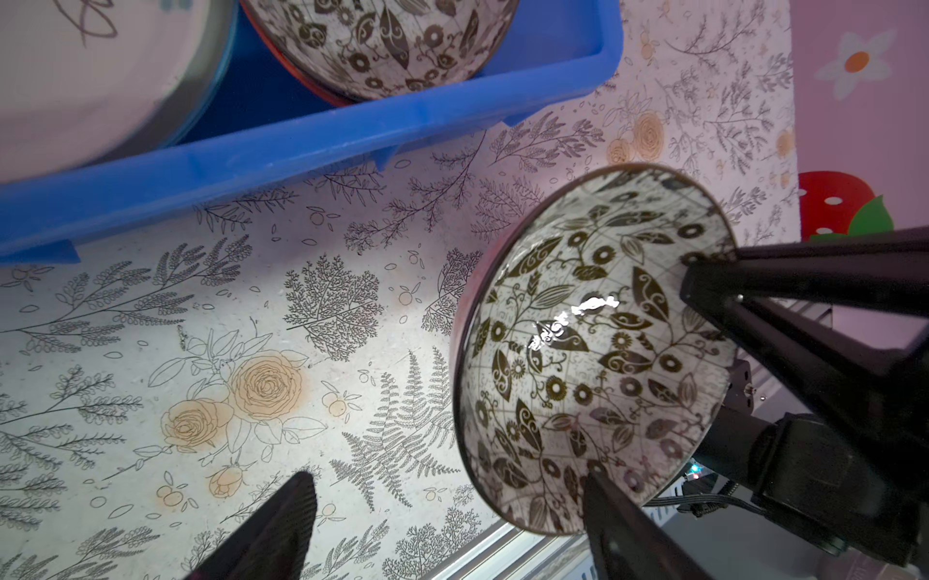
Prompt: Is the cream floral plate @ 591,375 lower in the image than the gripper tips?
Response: no

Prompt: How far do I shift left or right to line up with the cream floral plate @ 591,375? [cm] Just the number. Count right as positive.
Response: +7.0

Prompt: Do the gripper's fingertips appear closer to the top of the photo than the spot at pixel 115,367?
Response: no

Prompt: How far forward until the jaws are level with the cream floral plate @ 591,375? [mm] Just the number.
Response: 64

